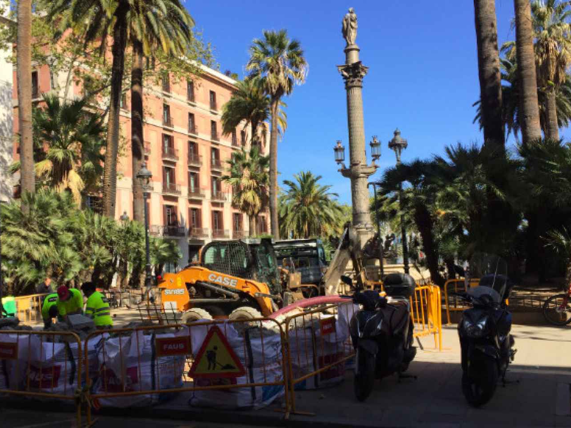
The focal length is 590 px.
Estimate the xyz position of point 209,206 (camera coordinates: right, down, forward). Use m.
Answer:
(-6.53, -0.63, 51.06)

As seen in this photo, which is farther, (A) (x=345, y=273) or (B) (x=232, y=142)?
(B) (x=232, y=142)

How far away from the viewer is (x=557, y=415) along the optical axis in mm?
5756

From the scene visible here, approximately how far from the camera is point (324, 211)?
57.9m

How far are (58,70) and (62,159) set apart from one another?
10.9m

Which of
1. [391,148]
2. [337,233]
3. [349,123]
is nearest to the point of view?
[391,148]

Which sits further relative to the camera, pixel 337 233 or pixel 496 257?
pixel 337 233

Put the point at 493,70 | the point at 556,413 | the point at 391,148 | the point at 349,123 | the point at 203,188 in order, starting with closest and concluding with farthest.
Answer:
the point at 556,413, the point at 493,70, the point at 391,148, the point at 349,123, the point at 203,188

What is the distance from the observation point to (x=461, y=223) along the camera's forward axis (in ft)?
47.5

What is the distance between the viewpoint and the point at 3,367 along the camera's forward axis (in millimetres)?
7022

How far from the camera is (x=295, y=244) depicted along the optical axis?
20436 mm

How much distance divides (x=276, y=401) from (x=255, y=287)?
603cm

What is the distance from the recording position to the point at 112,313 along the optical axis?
19582mm

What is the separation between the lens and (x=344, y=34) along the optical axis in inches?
926

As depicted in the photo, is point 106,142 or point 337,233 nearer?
point 106,142

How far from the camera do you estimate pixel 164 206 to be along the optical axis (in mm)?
45630

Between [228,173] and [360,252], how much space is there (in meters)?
31.4

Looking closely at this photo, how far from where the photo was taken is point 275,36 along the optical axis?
130ft

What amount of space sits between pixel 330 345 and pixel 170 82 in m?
40.5

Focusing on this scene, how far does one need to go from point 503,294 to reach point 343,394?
2721 millimetres

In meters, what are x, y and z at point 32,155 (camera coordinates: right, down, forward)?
(-8.59, -1.99, 19.86)

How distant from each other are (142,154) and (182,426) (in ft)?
64.4

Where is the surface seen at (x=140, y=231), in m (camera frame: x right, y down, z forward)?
(-6.51, 0.77, 26.48)
